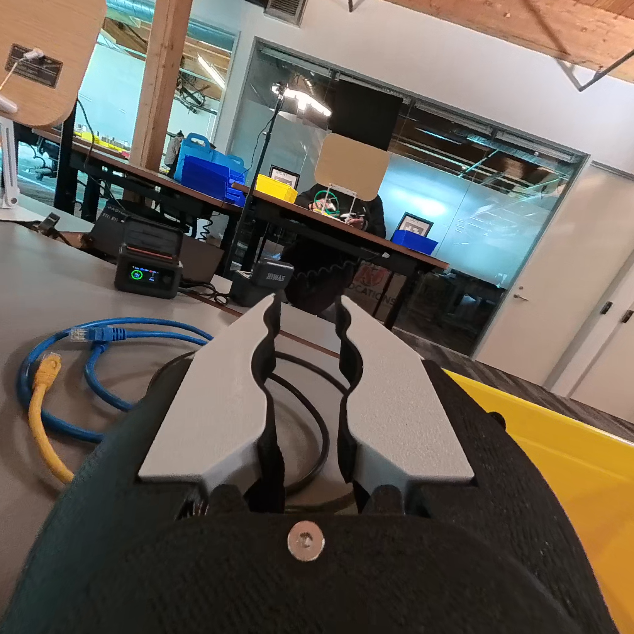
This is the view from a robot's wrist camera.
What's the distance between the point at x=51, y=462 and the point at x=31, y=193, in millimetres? They're about 4364mm apart.
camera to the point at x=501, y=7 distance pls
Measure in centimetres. It's about 304.2cm away.
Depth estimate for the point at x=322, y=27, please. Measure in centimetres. It's about 333.7cm away.
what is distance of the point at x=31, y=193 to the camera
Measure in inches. Around 125.4in.
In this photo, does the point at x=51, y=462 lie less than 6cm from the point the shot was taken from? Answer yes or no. No
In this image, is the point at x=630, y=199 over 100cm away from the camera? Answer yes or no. Yes
